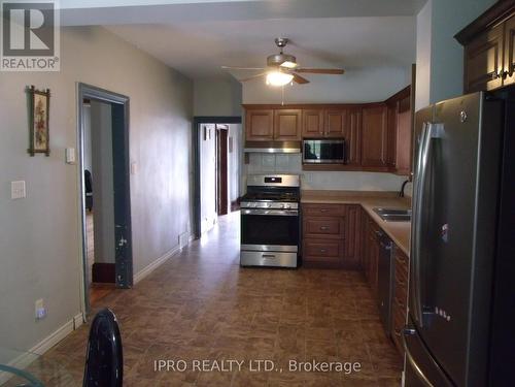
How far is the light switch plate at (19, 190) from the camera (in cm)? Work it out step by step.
Edges: (18, 180), (18, 198)
Physical size ~ 11.8 cm
Size in pixels = 198 - 180 = 18 px
Focal length ~ 430 px
Depth = focal length * physical size / size in pixels = 430 * 11.8 / 18 = 281.9 cm
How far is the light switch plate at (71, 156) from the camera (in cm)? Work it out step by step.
Edges: (70, 147), (70, 164)
Physical size ~ 12.8 cm
Size in pixels = 164 - 147 = 17 px
Depth = focal length * physical size / size in pixels = 430 * 12.8 / 17 = 323.8 cm
